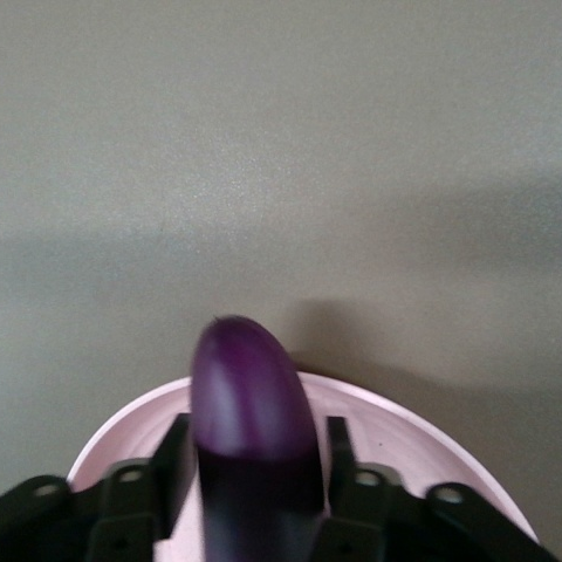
(1) In the photo, is the purple eggplant right or left of the pink plate @ (390, 436)?
Solution: left
(2) In the camera frame, which vertical direction should the end effector take to avoid the purple eggplant: down or up?
Solution: down
